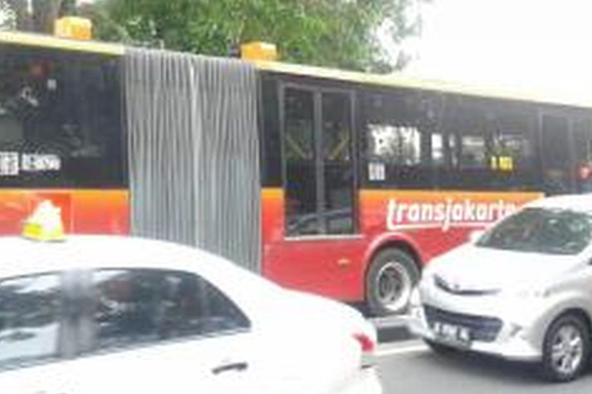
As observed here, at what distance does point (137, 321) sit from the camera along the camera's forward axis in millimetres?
5819

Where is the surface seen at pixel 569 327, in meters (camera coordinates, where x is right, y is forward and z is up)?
(2.26, 10.27, -1.08)

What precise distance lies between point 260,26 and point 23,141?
775 centimetres

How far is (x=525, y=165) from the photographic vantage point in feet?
52.9

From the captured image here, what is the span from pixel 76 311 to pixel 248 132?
7282mm

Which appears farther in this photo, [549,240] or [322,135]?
[322,135]

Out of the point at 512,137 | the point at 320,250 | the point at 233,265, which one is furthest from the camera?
the point at 512,137

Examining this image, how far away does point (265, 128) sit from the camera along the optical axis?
1293cm

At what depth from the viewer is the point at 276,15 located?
59.4 feet

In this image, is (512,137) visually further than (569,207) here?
Yes

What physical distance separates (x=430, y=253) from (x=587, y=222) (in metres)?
3.74

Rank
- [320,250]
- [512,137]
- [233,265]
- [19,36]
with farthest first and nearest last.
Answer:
[512,137] > [320,250] > [19,36] > [233,265]

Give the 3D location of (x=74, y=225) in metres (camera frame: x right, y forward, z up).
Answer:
(-2.00, 11.16, -0.25)

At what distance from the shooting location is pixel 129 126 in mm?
11739

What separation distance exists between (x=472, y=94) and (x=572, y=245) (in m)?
4.86

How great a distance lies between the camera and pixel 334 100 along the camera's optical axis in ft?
44.4

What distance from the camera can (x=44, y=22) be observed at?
17.5 metres

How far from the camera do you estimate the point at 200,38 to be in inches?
693

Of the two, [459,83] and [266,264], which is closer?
[266,264]

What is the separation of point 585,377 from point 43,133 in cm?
514

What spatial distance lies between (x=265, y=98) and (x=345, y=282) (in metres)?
2.21

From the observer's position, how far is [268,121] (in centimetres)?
1296

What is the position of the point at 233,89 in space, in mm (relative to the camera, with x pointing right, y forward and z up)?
(-640, 12769, 1115)
